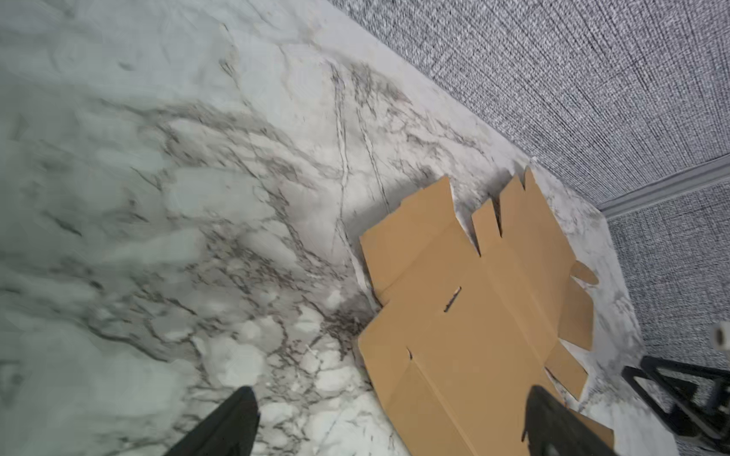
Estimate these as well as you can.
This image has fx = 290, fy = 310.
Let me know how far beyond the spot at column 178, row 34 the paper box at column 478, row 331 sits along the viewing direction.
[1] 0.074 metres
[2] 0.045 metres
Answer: [1]
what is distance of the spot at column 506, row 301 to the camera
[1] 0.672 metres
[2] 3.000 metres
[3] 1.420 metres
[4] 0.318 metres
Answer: [4]
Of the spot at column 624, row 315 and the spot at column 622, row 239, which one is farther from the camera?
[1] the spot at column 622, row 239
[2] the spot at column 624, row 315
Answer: [1]
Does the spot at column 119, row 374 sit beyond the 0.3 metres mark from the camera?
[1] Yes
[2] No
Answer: [2]
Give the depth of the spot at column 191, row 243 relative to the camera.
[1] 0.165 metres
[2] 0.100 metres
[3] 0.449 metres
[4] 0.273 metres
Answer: [1]
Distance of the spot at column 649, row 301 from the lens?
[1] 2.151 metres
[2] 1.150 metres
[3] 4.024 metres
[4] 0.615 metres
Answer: [4]
